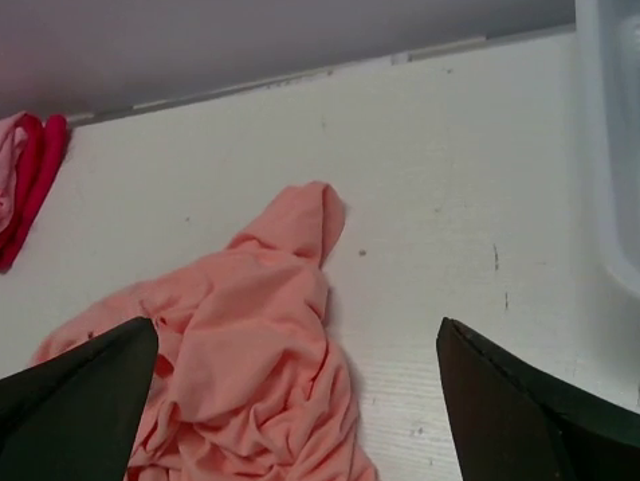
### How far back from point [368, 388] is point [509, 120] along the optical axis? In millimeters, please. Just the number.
69

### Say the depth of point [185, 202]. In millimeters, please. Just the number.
577

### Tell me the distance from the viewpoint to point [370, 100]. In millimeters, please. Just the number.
543

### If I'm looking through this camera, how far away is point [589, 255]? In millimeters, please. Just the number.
382

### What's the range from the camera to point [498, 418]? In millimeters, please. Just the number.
101

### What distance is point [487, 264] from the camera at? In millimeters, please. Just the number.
409

